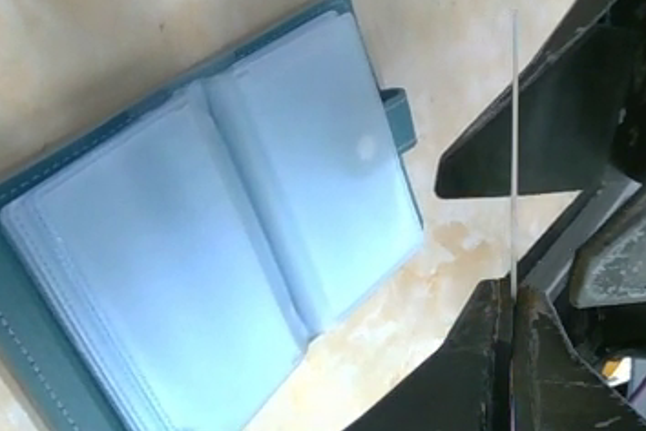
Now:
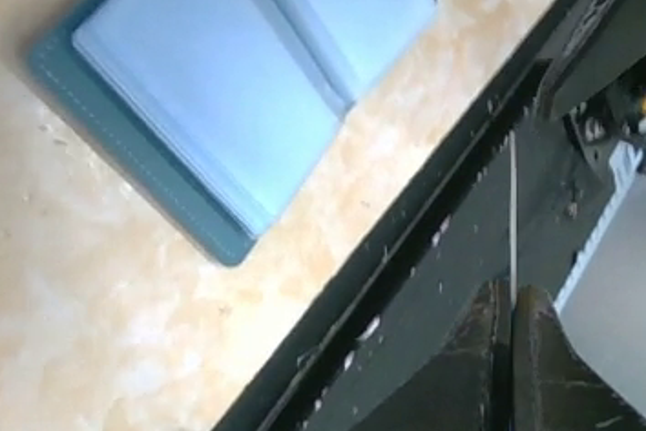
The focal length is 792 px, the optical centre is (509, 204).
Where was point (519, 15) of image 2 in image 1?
[497, 257]
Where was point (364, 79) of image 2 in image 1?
[335, 307]
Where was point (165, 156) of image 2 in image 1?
[80, 374]
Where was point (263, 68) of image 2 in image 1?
[226, 279]
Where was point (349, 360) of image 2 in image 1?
out of view
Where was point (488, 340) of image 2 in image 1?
on the gripper
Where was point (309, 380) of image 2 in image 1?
out of view
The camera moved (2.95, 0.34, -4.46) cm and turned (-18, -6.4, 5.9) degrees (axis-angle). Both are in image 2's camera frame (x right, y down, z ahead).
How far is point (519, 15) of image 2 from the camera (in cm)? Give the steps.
Match in image 1: (497, 257)
Lens distortion: small
Corrected for the turn = (497, 257) rotated by (18, 6.4, -5.9) degrees = (580, 0)
Parallax in x = 580 − 519 = 61 px
Pixels from centre = 580 − 509 = 71 px
Depth = (focal length × move right − pixels from centre × move ahead) / parallax = (792 × 2.95 − 71 × (-4.46)) / 61 = (2336.4 − (-316.66)) / 61 = 2653.06 / 61 = 43.5 cm
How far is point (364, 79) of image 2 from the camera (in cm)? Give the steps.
Match in image 1: (335, 307)
Lens distortion: small
Corrected for the turn = (335, 307) rotated by (18, 6.4, -5.9) degrees = (424, 69)
Parallax in x = 424 − 364 = 60 px
Pixels from centre = 424 − 509 = -85 px
Depth = (focal length × move right − pixels from centre × move ahead) / parallax = (792 × 2.95 − (-85) × (-4.46)) / 60 = (2336.4 − 379.1) / 60 = 1957.3 / 60 = 32.6 cm
